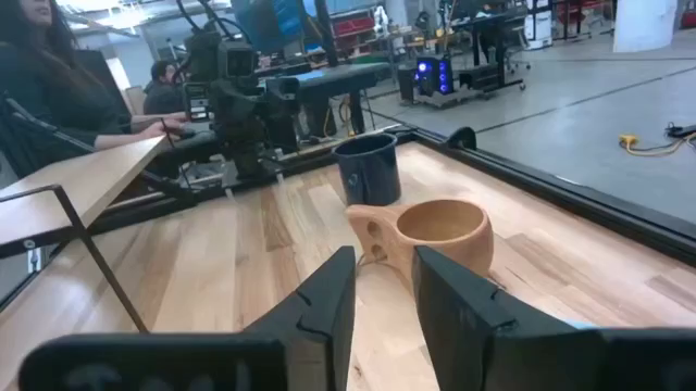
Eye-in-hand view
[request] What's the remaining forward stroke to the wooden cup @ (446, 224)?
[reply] I'd say 239 mm.
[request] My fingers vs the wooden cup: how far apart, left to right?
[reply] Estimate: 91 mm to the right.
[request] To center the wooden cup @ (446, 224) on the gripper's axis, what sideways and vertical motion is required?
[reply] Go 91 mm to the right and 100 mm down.
